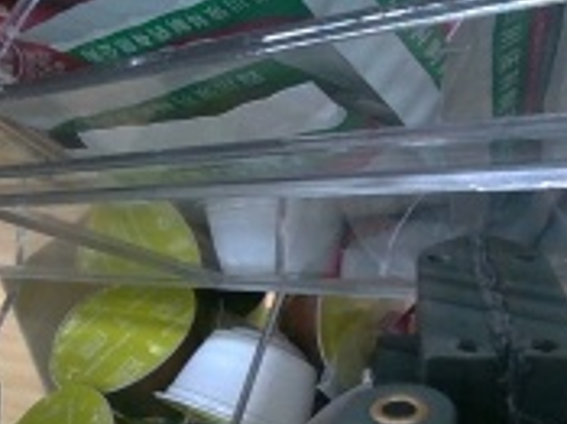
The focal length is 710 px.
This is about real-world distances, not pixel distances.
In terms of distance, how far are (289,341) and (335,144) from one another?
127 millimetres

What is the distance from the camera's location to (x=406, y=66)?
0.12m

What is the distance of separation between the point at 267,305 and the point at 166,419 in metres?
0.05

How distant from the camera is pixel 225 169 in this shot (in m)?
0.13

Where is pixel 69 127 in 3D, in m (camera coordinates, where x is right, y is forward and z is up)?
(-0.040, 0.148, 0.016)

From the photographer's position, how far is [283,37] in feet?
0.34

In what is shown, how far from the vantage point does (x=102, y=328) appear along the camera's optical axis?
257mm

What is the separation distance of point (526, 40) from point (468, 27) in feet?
0.06

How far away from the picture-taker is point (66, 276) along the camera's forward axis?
27.2cm

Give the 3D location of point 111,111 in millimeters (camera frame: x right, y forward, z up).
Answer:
(-30, 137, 18)

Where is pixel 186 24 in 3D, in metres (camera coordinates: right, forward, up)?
(-0.017, 0.140, 0.035)

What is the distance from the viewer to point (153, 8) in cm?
13.8

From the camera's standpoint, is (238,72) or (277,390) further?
(277,390)

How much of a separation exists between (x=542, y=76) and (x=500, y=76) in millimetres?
11

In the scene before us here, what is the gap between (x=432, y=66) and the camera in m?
0.12

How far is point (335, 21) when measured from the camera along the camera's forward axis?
93mm

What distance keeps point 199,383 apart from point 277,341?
0.088ft

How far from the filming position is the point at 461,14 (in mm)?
80
